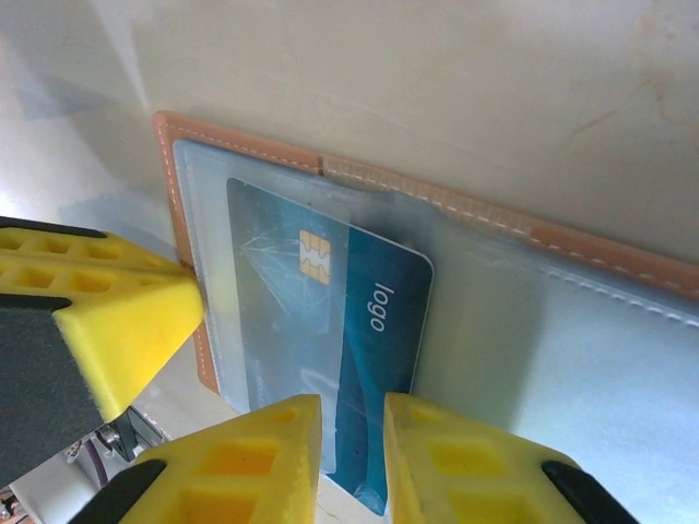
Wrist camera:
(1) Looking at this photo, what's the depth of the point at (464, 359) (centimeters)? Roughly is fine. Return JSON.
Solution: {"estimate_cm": 8}
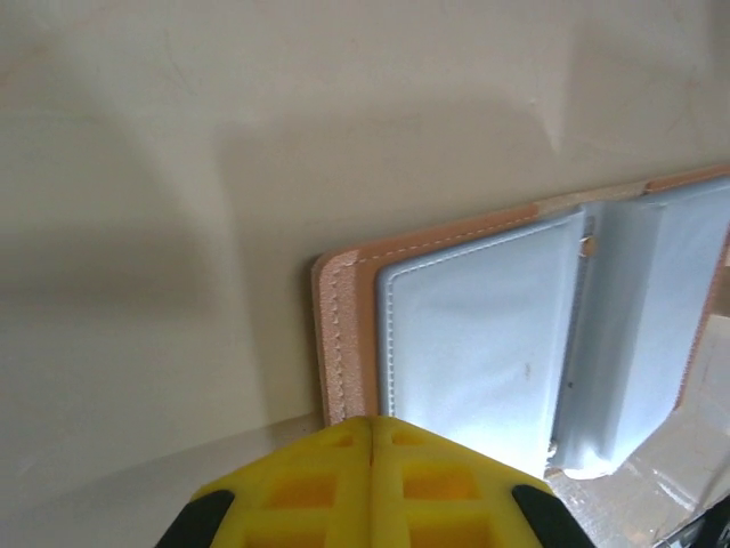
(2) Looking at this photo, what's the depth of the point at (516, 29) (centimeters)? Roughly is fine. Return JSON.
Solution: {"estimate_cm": 9}
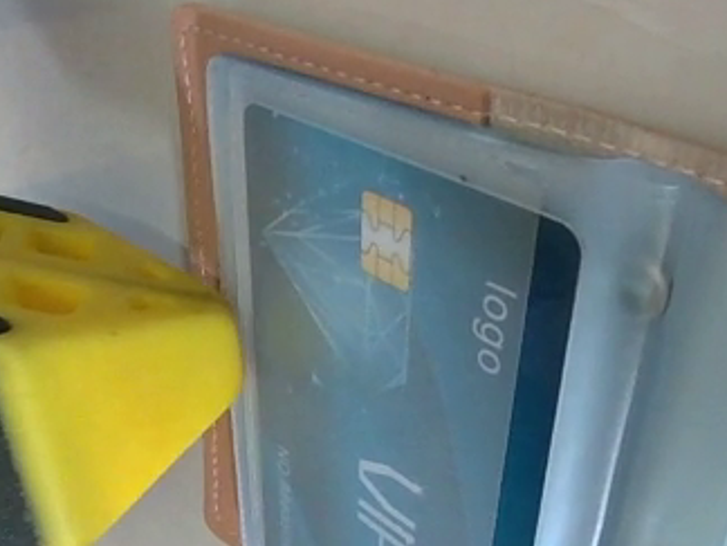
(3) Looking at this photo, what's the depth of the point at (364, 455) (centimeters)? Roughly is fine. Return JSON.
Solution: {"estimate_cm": 12}
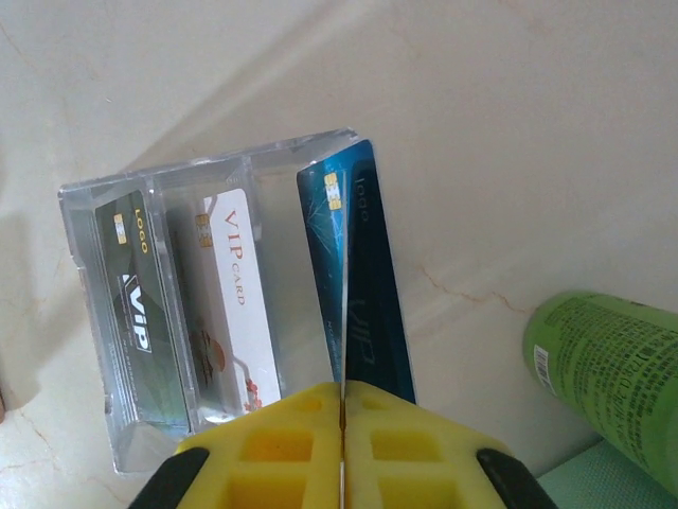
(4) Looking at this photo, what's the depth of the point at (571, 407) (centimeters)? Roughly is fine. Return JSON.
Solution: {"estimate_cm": 15}
